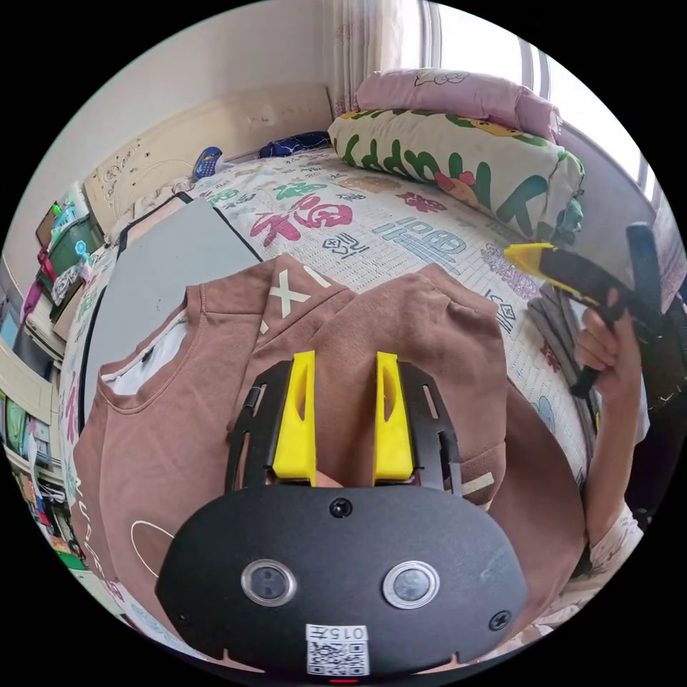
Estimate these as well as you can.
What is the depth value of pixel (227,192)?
around 714 millimeters
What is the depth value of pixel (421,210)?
around 520 millimeters
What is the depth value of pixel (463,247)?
around 423 millimeters
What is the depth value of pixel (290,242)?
around 416 millimeters
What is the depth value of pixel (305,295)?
around 288 millimeters
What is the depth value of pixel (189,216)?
around 585 millimeters
